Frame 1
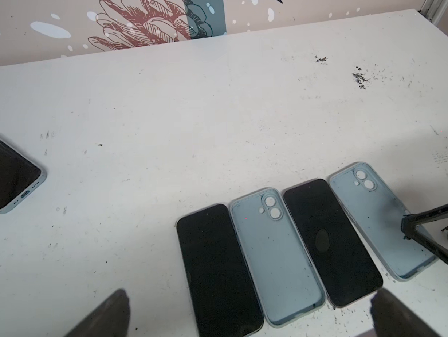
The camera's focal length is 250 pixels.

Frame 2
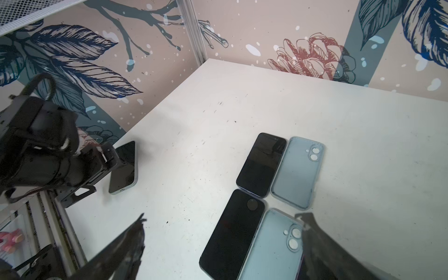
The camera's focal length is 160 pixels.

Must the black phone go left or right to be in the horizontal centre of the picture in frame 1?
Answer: Left
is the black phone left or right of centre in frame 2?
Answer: Left
